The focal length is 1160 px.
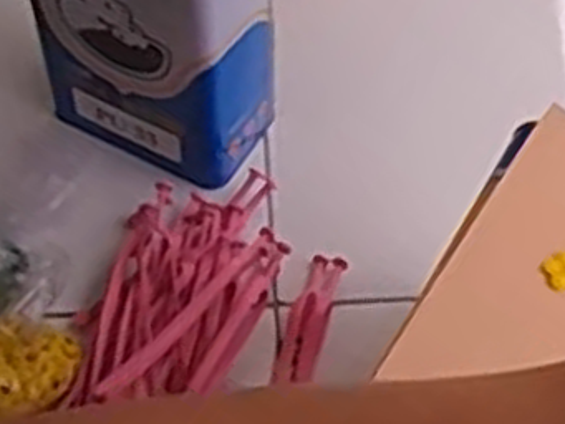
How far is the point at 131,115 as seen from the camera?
890mm

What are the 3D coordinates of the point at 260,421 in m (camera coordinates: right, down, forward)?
(-0.006, 0.058, 0.323)

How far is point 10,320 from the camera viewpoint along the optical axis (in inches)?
31.10

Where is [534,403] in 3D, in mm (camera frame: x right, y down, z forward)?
(68, 52, 310)

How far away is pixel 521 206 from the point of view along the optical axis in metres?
0.64

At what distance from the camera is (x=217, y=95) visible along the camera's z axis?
0.85 m

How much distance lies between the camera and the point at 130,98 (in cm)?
87.2

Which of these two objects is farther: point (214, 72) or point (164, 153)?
point (164, 153)

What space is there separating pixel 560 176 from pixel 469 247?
6.5 cm

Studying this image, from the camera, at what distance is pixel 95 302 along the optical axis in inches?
34.64

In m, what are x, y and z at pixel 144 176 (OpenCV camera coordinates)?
(-0.107, -0.028, 0.914)

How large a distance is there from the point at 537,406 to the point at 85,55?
0.61 m

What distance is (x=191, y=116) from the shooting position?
33.76 inches

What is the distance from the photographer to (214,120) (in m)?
0.87

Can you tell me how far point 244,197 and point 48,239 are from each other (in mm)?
152

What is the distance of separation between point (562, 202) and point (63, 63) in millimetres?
449

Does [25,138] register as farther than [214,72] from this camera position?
Yes

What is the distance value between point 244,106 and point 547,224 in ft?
1.08

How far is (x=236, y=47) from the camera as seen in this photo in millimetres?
842

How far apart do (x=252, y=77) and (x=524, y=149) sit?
0.931 feet
